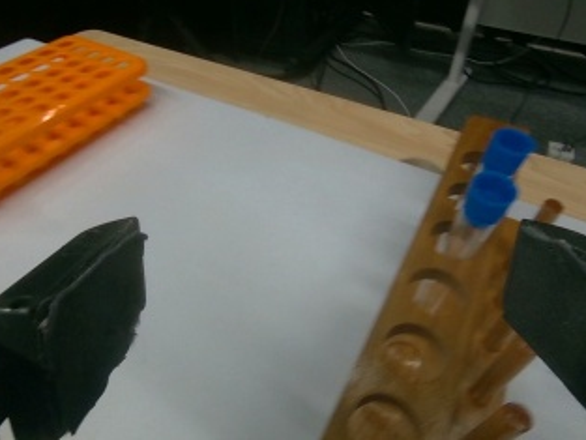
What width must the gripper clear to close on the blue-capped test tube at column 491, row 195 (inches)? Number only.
0.5

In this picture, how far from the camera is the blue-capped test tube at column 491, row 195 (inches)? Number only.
5.8

